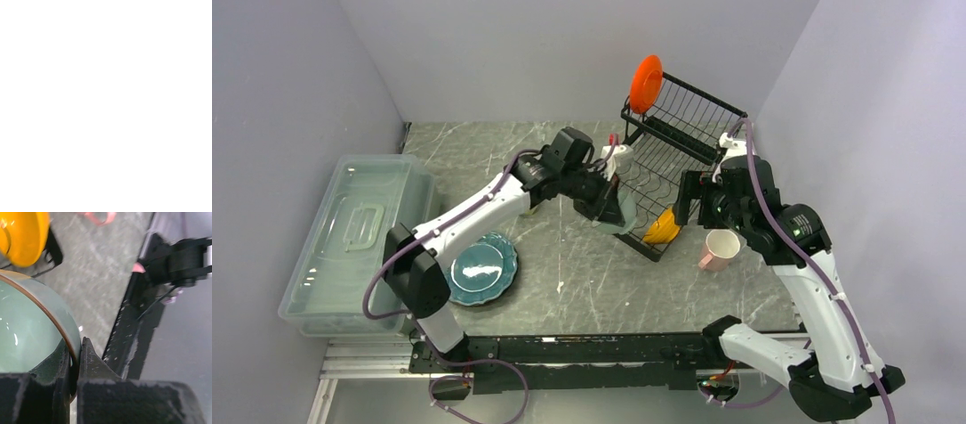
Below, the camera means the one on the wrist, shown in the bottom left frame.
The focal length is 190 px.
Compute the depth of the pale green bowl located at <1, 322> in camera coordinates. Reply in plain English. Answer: Looking through the camera, the pale green bowl located at <1, 322> is about 15.5 centimeters away.
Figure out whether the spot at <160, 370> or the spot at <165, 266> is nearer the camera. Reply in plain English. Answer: Between the spot at <165, 266> and the spot at <160, 370>, the one that comes first in depth is the spot at <165, 266>.
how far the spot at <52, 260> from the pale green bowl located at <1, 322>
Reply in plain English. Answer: The segment joining the spot at <52, 260> and the pale green bowl located at <1, 322> has a length of 21.0 centimeters.
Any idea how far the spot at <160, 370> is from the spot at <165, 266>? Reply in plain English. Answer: Taking depth into account, the spot at <160, 370> and the spot at <165, 266> are 26.8 centimeters apart.
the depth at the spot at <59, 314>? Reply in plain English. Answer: Looking through the camera, the spot at <59, 314> is about 10.8 centimeters away.
